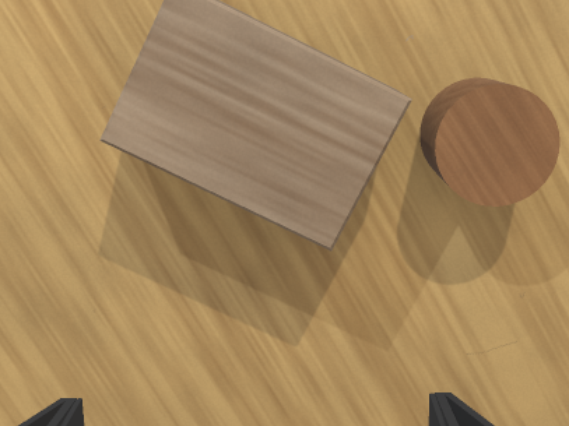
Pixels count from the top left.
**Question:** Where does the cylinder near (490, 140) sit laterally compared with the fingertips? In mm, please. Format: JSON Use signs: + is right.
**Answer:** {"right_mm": 67}

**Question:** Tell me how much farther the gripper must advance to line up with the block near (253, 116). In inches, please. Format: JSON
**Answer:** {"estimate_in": 2.3}

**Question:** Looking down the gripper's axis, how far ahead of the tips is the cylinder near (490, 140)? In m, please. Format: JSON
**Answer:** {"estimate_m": 0.067}

